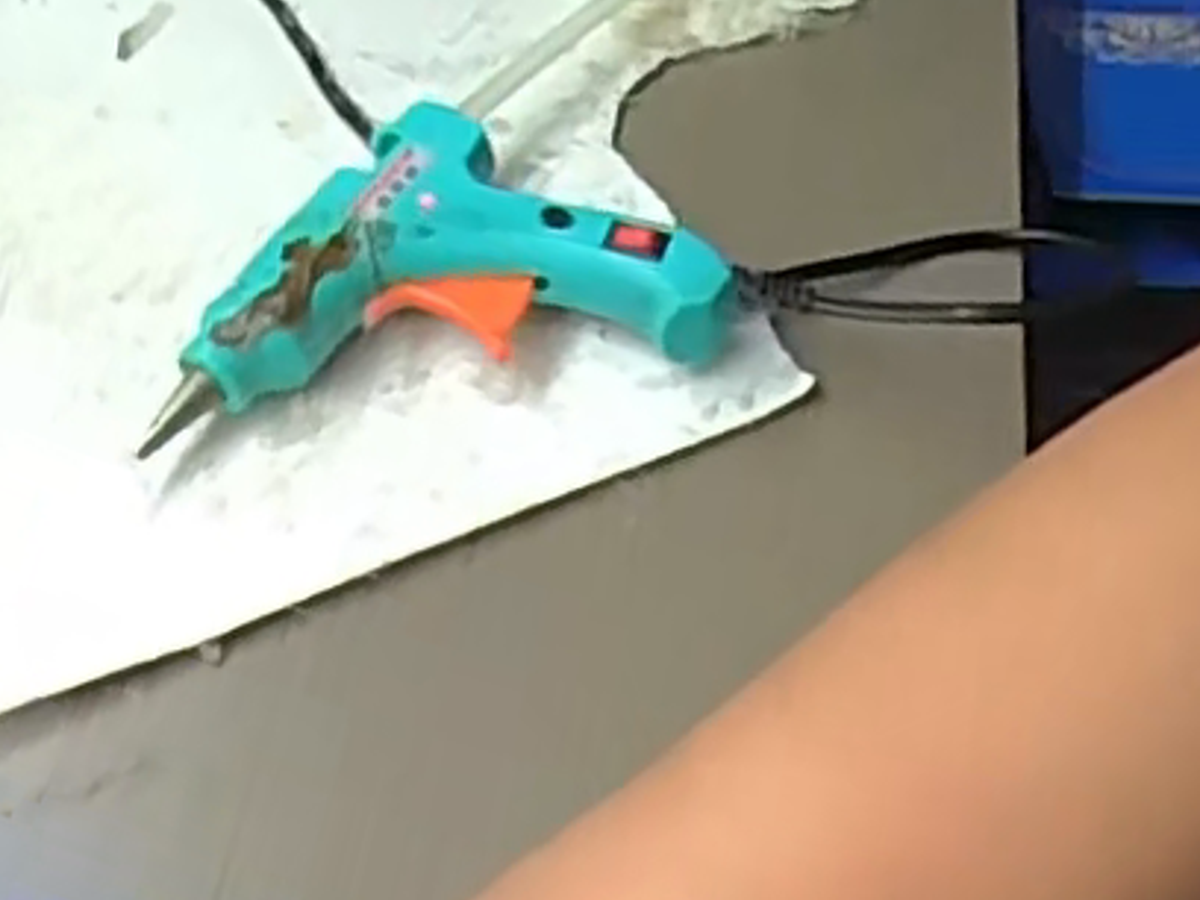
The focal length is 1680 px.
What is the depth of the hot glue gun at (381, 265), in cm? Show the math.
Endpoints: (180, 358), (734, 272)
Real size: about 13.9 cm
Size in pixels = sqrt((734 - 180)^2 + (358 - 272)^2) = 561 px
Distance from the camera = focal length * real size / size in pixels = 1680 * 13.9 / 561 = 41.6 cm
